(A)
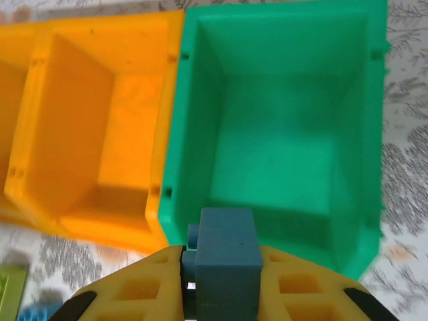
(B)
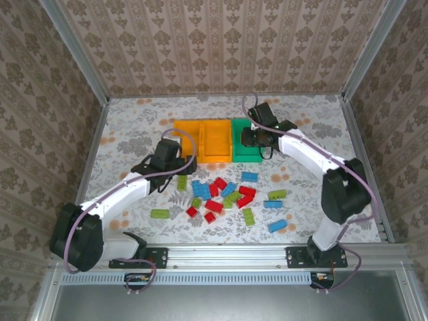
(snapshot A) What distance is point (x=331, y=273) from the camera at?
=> ~6.9 centimeters
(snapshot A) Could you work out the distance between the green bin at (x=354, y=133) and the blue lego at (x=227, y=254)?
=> ~11.9 centimeters
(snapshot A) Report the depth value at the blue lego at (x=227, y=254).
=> ~7.1 centimeters
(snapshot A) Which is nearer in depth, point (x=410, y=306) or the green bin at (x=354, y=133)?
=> the green bin at (x=354, y=133)
